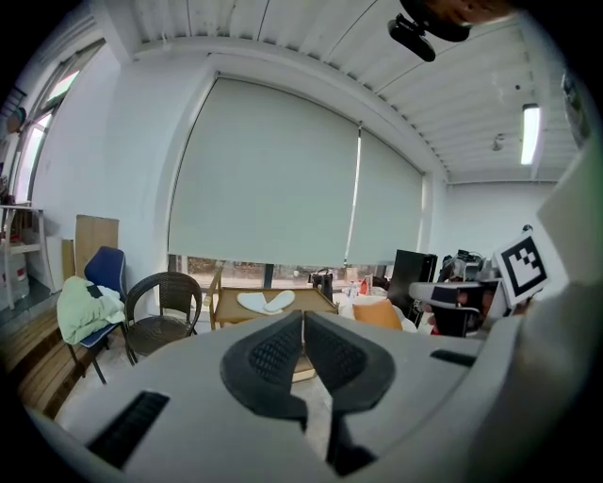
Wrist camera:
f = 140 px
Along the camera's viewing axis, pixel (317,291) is 101.2 cm out.
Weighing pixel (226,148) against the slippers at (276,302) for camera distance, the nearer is the slippers at (276,302).
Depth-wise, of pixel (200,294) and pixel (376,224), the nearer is pixel (200,294).
